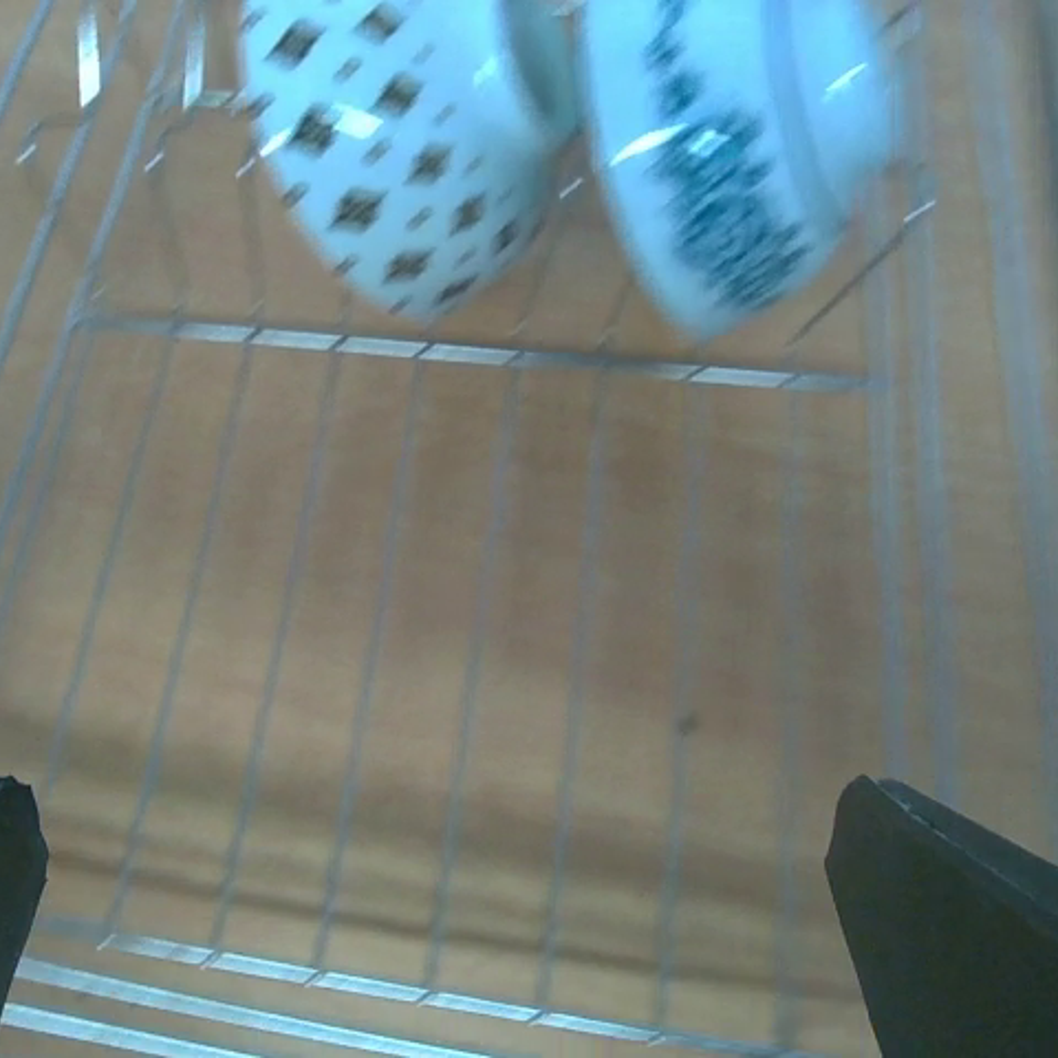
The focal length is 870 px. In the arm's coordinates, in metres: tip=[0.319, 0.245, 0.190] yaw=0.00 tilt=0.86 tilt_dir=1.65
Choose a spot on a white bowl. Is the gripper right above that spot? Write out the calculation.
White bowl: at (415, 120)
Going straight down, the gripper lands at: (496, 869)
Offset right in the image ≈ -0.012 m
Offset up in the image ≈ 0.175 m
Image right, in the arm's axes = (cos(yaw), sin(yaw)) = (cos(0.00), sin(0.00)) = (1.000, 0.000)
Image up, in the arm's axes = (-sin(yaw), cos(yaw)) = (0.000, 1.000)
Move = offset right × image right + offset up × image up = -0.012 × (1.000, 0.000) + 0.175 × (0.000, 1.000) = (-0.012, 0.175) m
Goal = tip + move = (0.319, 0.245) + (-0.012, 0.175) = (0.307, 0.420) m
Length of the move = √((-0.012)² + 0.175²) = 0.175 m
Lined up (within 0.02 m)? 0.175 ≥ 0.02, so no
